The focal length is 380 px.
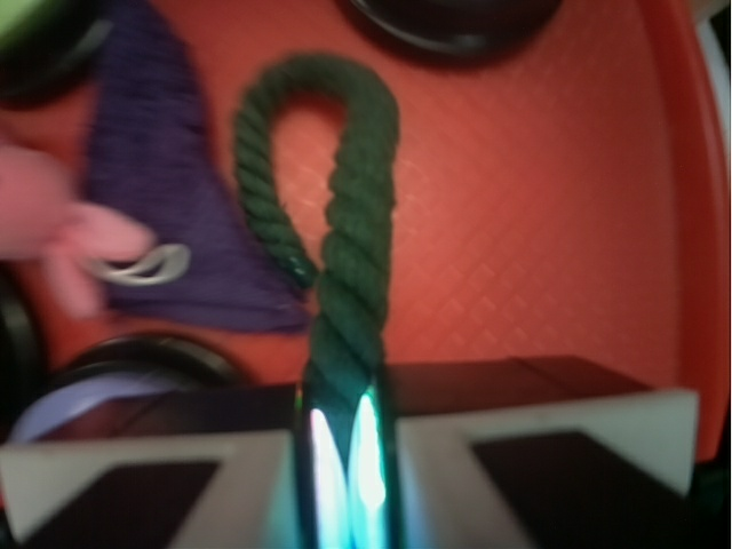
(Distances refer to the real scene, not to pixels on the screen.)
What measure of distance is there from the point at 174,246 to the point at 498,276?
4.20 inches

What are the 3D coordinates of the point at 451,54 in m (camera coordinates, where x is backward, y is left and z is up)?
(-0.122, -0.035, 0.075)

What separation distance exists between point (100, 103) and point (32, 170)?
0.102 ft

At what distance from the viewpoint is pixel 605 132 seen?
13.3 cm

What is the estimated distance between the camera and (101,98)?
114 mm

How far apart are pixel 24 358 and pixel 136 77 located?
0.330ft

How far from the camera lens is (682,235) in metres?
0.134

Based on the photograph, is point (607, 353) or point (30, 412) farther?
point (607, 353)

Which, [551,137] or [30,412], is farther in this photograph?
[551,137]

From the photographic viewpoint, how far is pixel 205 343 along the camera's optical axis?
0.127 meters

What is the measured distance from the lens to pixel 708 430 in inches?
5.13

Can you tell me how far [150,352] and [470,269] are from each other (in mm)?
107

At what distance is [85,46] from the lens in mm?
117

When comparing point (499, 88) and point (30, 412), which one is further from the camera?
point (499, 88)

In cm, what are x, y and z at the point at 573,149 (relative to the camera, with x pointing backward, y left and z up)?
(-13.2, -8.2, 4.7)

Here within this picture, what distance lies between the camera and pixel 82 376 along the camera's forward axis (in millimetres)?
102

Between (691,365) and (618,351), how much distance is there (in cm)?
3.3

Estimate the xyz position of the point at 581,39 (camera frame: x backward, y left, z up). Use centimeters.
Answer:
(-13.2, -8.8, 9.0)

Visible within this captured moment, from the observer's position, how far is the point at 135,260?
0.110 metres

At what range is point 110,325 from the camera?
0.418 feet

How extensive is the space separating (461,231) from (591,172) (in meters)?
0.054
